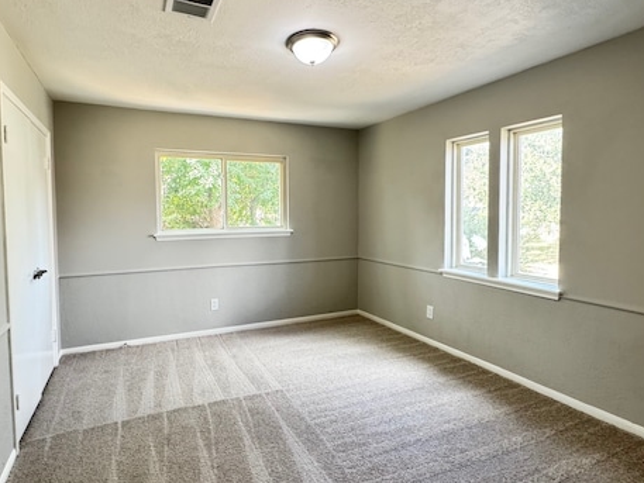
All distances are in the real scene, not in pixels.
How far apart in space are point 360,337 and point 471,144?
2214 millimetres

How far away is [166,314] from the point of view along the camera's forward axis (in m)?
3.81

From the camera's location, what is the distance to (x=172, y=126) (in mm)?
3710

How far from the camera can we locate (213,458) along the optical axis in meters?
2.05

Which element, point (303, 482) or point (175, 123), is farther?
point (175, 123)

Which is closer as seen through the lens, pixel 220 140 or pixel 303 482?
pixel 303 482

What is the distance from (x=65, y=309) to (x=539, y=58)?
4413mm

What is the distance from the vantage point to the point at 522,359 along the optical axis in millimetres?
3125

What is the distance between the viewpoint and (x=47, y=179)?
2.87 metres

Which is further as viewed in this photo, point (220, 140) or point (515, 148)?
point (220, 140)

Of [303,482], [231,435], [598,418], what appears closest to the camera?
[303,482]

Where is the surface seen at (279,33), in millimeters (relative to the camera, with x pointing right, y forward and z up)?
(-258, 2138, 1223)

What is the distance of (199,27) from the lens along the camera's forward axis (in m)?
2.01

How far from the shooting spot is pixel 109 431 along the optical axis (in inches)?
88.2

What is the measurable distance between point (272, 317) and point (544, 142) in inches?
123

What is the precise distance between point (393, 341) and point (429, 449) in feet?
5.85

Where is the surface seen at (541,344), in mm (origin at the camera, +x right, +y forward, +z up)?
(1582, 2982, -747)

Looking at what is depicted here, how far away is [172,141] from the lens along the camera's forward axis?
3.72 m

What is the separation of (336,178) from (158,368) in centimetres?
294

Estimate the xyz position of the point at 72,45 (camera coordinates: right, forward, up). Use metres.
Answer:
(-1.57, 2.14, 1.23)

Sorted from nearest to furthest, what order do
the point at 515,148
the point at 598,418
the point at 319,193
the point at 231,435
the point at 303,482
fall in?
the point at 303,482
the point at 231,435
the point at 598,418
the point at 515,148
the point at 319,193

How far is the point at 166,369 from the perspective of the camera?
10.3ft

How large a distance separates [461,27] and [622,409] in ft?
8.25
